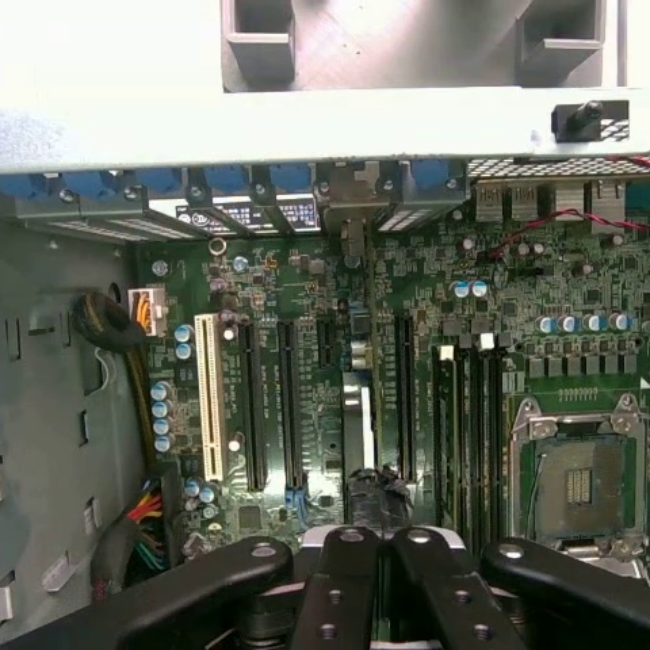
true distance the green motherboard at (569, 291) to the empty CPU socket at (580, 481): 10.6 cm
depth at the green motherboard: 28.6 cm
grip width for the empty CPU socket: 7.1 cm
